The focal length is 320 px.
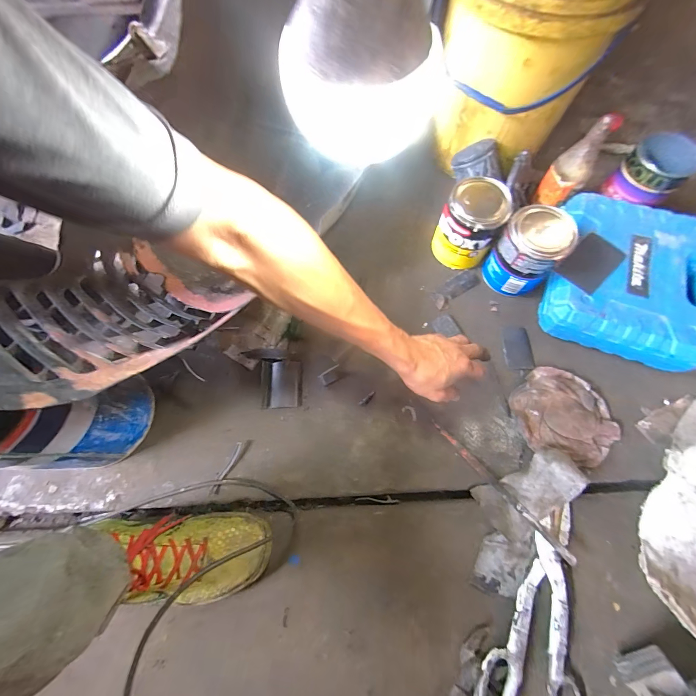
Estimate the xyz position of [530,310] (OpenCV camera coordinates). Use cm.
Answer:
(32.9, -6.7, 58.2)

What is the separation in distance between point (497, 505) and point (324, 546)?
0.26m

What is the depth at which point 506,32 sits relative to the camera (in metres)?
0.45

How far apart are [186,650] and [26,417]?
358mm

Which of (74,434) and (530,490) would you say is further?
(530,490)

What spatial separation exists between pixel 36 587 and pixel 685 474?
2.511ft

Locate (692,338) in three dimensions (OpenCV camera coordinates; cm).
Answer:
(51.9, -1.4, 48.7)

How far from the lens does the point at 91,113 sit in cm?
15.4

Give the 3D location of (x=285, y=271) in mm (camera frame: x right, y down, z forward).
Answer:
(-52, -63, 267)

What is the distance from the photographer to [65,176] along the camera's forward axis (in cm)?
15.8

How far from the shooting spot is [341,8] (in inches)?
4.33

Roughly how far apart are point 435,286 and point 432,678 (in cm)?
57.2

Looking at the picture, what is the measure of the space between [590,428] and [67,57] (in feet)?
2.20

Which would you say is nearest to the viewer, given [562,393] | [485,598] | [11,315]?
[11,315]

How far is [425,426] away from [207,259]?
0.41 m

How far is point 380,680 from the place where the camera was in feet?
1.36

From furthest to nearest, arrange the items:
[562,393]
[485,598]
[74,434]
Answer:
[562,393] → [485,598] → [74,434]

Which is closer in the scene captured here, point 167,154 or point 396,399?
point 167,154

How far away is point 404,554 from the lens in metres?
0.46

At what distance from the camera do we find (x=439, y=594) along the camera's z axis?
1.464ft

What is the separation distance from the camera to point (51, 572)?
28.9 cm

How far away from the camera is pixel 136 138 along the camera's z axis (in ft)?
0.56

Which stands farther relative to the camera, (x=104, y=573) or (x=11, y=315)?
(x=11, y=315)
